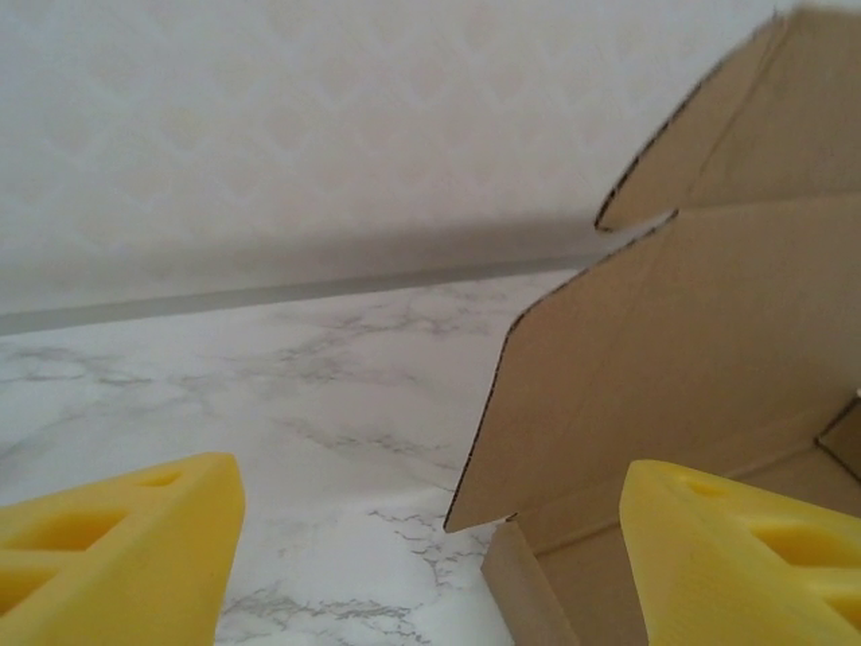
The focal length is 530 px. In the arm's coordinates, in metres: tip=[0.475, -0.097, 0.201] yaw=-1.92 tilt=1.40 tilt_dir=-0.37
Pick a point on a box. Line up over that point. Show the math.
Box: at (704, 349)
Spot straight below the gripper: below the image
Offset right in the image ~ 0.110 m
Offset up in the image ~ 0.095 m
Image right, in the arm's axes = (cos(yaw), sin(yaw)) = (cos(-1.92), sin(-1.92)) = (-0.342, -0.940)
Image up, in the arm's axes = (-sin(yaw), cos(yaw)) = (0.940, -0.342)
Move = offset right * image right + offset up * image up = 0.110 * (-0.342, -0.940) + 0.095 * (0.940, -0.342) = (0.052, -0.136) m
Goal = tip + move = (0.475, -0.097) + (0.052, -0.136) = (0.527, -0.233) m
Length of the move = sqrt(0.052**2 + (-0.136)**2) = 0.146 m
Already lined up (within 0.02 m)? 0.146 >= 0.02, so no
